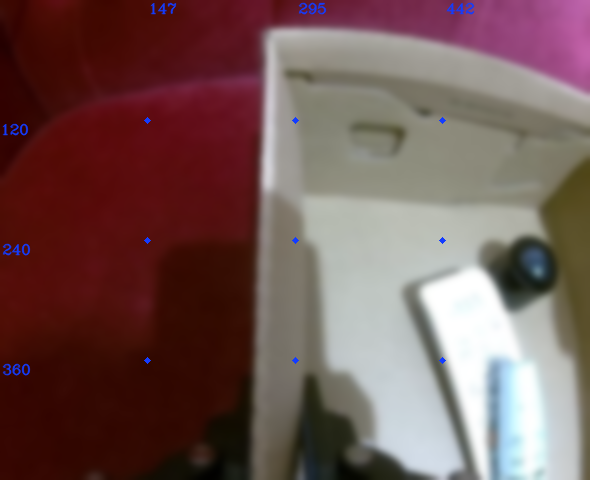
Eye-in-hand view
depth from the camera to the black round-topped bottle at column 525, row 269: 167mm
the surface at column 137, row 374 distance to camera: 165mm
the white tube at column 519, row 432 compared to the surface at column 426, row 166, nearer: the white tube at column 519, row 432
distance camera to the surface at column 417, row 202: 225mm
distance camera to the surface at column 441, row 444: 149mm
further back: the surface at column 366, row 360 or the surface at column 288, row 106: the surface at column 366, row 360
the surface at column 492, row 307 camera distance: 165mm
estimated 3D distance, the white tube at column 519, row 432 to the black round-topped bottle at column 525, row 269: 89mm
